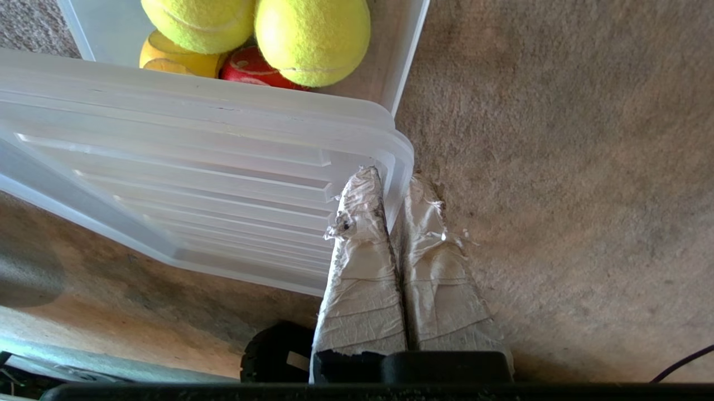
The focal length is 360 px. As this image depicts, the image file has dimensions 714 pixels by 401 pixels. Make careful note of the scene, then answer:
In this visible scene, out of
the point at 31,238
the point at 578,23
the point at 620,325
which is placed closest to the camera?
the point at 578,23

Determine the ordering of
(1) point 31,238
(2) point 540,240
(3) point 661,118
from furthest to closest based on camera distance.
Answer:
(1) point 31,238
(2) point 540,240
(3) point 661,118

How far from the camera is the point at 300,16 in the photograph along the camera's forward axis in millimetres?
182

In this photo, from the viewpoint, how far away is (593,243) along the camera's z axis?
1.161 feet

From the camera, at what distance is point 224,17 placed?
0.655 ft

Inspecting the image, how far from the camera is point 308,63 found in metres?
0.200

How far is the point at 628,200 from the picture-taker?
30.9 cm

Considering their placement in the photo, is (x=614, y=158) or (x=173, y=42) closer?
(x=173, y=42)

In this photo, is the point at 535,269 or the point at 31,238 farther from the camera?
the point at 31,238

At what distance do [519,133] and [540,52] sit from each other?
6.4cm

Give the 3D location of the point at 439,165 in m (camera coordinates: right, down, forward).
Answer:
(0.071, -0.033, 0.313)

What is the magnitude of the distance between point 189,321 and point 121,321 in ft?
0.630

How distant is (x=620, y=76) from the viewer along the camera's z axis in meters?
0.238

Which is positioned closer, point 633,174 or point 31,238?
point 633,174

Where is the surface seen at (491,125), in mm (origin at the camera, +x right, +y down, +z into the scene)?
(104, -60, 278)

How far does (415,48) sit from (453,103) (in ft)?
0.170

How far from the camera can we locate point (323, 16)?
184mm

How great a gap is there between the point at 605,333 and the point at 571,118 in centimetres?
36.6

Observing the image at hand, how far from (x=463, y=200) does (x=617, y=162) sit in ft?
0.407

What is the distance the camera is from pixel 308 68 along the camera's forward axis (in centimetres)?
20.4

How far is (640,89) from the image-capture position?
0.792 feet

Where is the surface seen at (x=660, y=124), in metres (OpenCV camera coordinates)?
(0.219, -0.056, 0.256)

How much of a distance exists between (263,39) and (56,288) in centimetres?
73.5
